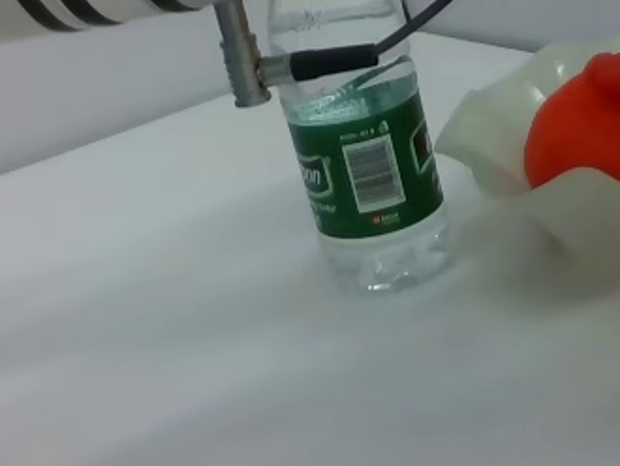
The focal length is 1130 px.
Between the point at (448, 418) and the point at (517, 143), the object deeper in the scene is the point at (517, 143).
In this image, the depth of the point at (207, 123) is roughly 84 cm.
The point at (605, 269) and the point at (431, 404) are 11 cm apart.
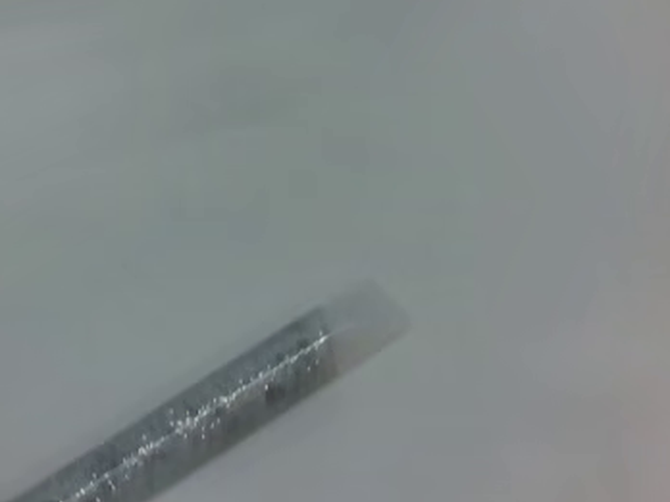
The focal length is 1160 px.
In this image, the depth of the point at (64, 370) is roughly 26 cm.
The point at (52, 376) and the point at (289, 472) are 6 cm apart.
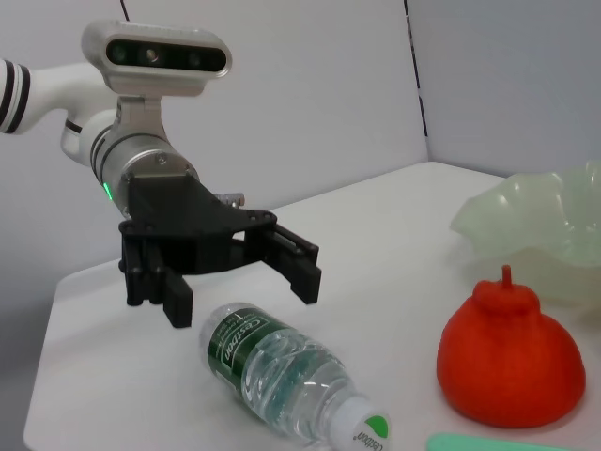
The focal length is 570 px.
In this image, the depth of the point at (415, 139) is roughly 94 cm.
The point at (262, 66) and the point at (137, 365) are 49 cm apart.
